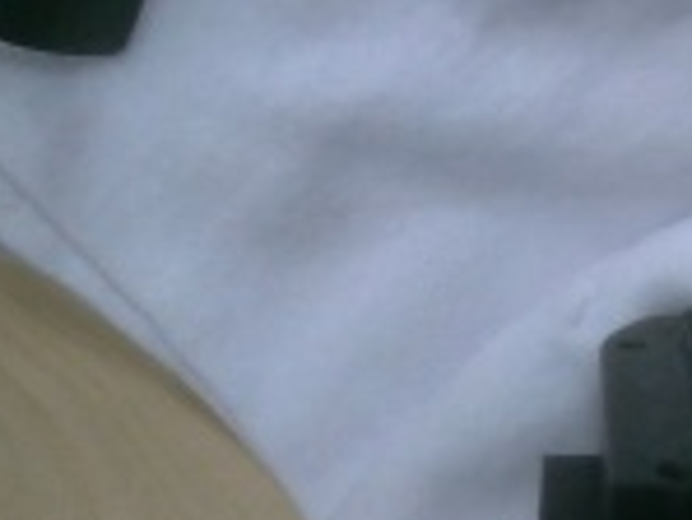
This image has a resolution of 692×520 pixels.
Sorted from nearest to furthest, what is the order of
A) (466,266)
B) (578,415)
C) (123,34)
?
(578,415) < (466,266) < (123,34)

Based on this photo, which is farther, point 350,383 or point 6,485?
point 6,485

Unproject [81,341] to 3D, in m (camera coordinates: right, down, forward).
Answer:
(-0.039, 0.013, 0.168)

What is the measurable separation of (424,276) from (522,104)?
0.03 m

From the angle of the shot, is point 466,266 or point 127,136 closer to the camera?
point 466,266

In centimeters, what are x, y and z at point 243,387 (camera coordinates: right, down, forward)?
(-1.3, 1.7, 14.1)

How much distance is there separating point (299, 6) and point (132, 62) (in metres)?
0.03

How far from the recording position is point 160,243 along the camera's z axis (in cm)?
15.0

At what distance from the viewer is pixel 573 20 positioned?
0.13 metres

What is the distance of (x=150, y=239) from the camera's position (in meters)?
0.15

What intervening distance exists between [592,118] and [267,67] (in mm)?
45

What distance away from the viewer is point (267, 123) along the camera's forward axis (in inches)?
5.62

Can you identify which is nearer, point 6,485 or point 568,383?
point 568,383

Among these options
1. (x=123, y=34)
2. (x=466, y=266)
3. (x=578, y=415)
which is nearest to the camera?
(x=578, y=415)

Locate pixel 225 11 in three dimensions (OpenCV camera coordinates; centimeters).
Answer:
(-1.5, -3.3, 14.3)

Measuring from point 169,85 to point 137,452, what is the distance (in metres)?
0.05

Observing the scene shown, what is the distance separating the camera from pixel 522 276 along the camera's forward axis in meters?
0.12

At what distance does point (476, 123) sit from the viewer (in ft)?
0.43

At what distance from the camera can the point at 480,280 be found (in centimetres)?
11.7

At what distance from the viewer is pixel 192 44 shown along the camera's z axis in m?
0.15

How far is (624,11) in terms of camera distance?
0.13 meters
